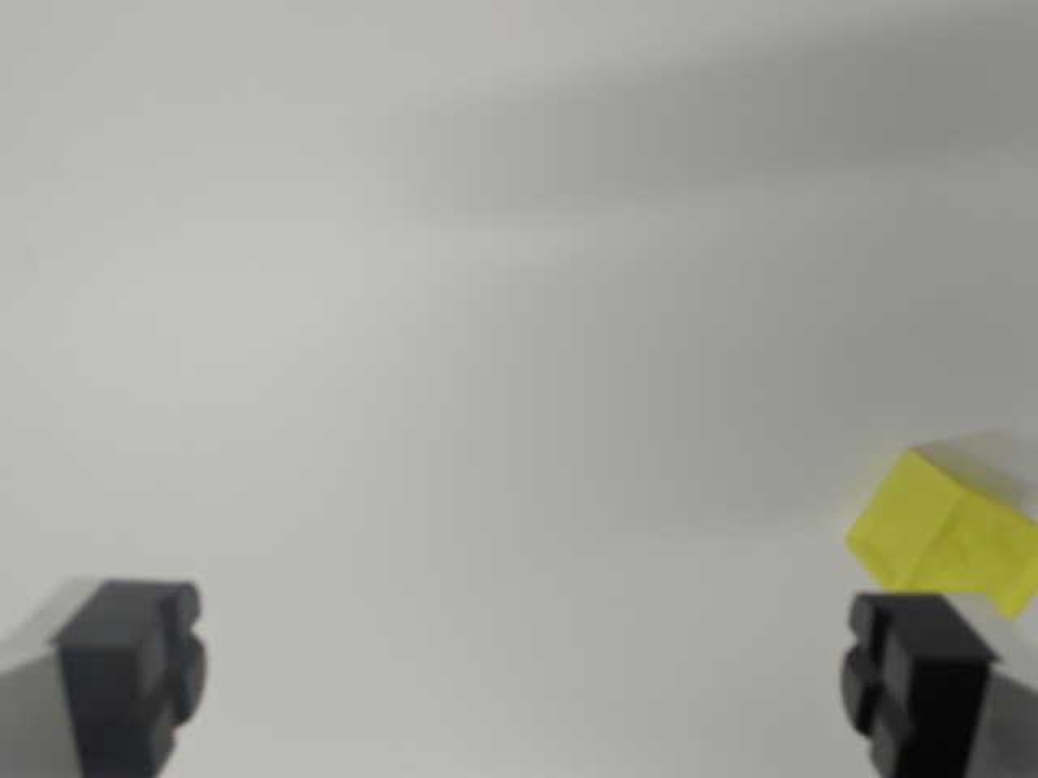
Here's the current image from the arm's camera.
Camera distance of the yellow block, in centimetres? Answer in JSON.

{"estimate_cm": 33.8}

